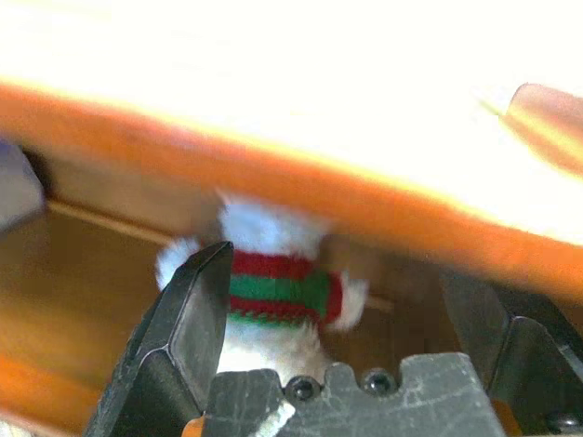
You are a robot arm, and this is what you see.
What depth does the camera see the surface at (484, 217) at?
About 6.7 cm.
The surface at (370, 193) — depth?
About 7.2 cm.
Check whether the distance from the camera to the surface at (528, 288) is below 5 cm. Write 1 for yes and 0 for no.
0
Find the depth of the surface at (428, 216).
About 6.9 cm.
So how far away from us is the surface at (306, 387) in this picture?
About 6.3 cm.
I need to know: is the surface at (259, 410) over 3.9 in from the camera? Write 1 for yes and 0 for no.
0
